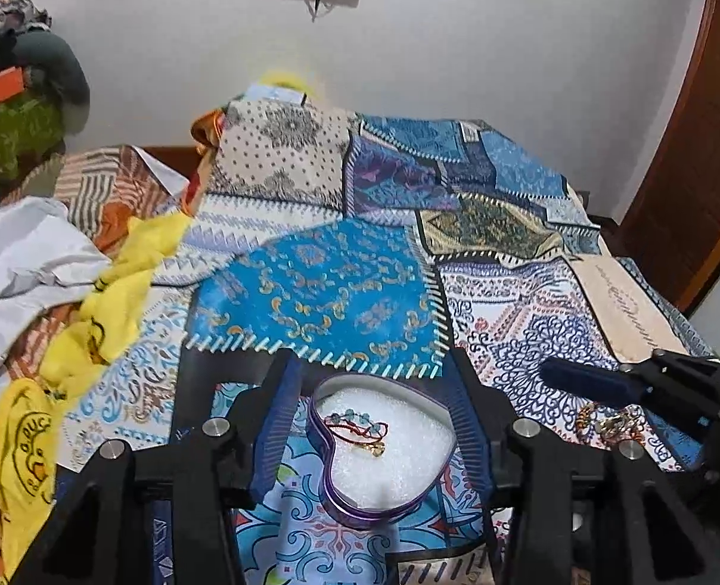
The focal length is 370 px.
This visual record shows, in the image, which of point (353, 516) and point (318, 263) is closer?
point (353, 516)

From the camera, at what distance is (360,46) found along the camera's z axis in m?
1.175

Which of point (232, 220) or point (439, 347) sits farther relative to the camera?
point (232, 220)

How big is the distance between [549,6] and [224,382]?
5.812 feet

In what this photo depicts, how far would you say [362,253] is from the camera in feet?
1.337

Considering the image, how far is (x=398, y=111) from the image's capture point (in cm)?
139.4

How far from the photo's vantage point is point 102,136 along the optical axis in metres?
1.207

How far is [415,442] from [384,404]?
0.117 feet

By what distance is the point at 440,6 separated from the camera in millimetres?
1075

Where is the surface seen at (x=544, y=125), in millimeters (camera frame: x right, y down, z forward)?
(899, -804, 1488)

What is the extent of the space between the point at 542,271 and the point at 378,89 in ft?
4.064

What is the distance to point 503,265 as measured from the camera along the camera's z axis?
410 millimetres

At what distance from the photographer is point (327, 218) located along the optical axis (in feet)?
1.771

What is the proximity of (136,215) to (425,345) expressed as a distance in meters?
0.748

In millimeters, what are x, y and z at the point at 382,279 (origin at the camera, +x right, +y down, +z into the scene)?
(22, -13, 357)

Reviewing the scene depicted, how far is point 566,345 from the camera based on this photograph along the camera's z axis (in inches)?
10.98

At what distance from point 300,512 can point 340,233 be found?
0.309 metres

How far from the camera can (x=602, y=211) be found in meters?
1.945

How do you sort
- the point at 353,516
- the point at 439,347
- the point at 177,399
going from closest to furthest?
the point at 353,516, the point at 177,399, the point at 439,347

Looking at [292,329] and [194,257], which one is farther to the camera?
[194,257]

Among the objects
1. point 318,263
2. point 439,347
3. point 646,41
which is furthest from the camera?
point 646,41

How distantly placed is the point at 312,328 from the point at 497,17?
1.527 m

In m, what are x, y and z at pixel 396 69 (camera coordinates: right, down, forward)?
(0.139, -0.885, 1.260)
